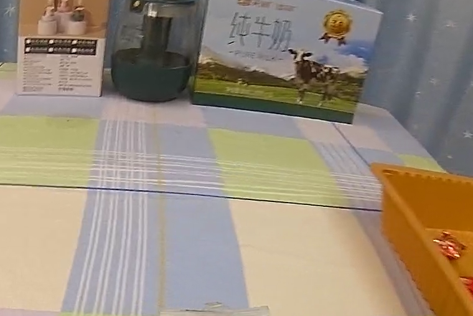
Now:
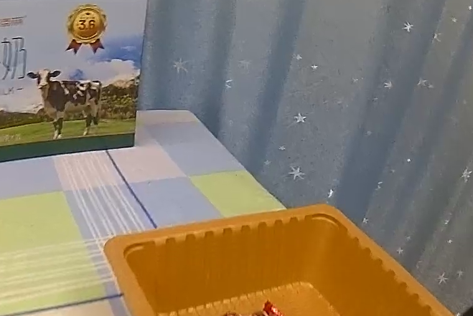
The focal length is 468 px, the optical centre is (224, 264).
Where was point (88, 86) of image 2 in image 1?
[330, 70]
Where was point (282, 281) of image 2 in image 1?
[462, 227]
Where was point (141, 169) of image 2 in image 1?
[360, 139]
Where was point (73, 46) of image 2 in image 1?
[324, 37]
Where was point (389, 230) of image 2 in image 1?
out of view
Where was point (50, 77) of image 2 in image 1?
[304, 56]
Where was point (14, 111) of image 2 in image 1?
[271, 74]
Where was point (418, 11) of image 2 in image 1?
out of view
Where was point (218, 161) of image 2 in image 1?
[413, 148]
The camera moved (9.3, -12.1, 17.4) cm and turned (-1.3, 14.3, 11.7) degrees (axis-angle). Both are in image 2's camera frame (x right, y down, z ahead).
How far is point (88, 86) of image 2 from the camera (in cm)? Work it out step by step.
Same point in image 1: (330, 70)
Lens distortion: too large to triangulate
Depth by eye ≈ 52.1 cm
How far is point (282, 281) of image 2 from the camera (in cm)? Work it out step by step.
Same point in image 1: (462, 227)
Lens distortion: too large to triangulate
Depth by eye ≈ 41.9 cm
